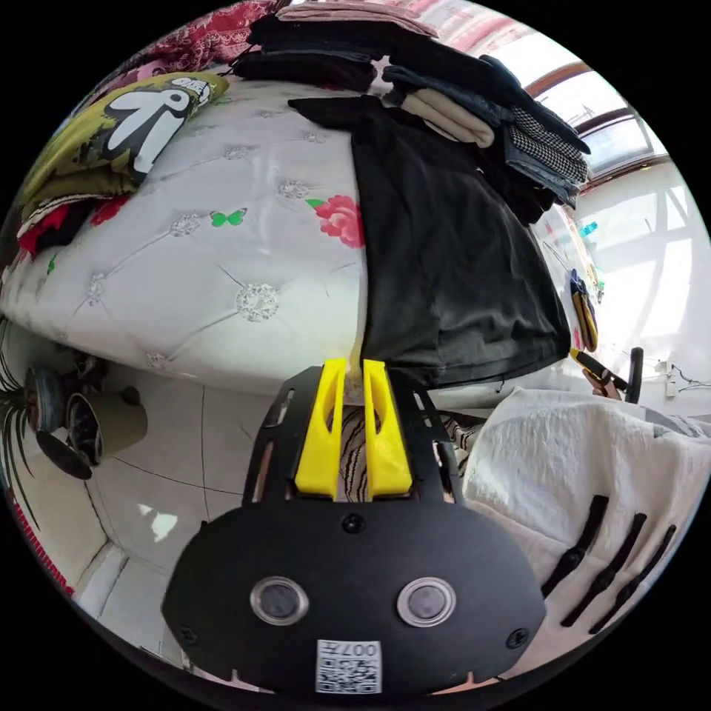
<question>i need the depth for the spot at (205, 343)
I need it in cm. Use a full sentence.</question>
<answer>The depth of the spot at (205, 343) is 13.8 centimeters.</answer>
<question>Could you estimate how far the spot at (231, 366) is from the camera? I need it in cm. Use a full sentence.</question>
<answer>The camera is separated from the spot at (231, 366) by 14.5 centimeters.</answer>
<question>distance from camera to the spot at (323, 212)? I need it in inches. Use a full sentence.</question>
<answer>The spot at (323, 212) sits 7.2 inches from the camera.</answer>
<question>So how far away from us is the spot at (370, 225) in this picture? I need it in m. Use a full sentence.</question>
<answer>In camera coordinates, the spot at (370, 225) has a depth of 0.191 meters.</answer>
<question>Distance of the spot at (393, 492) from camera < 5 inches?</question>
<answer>yes</answer>
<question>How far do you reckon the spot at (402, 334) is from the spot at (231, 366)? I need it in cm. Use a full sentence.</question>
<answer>Between the spot at (402, 334) and the spot at (231, 366), the distance is 14.9 centimeters.</answer>
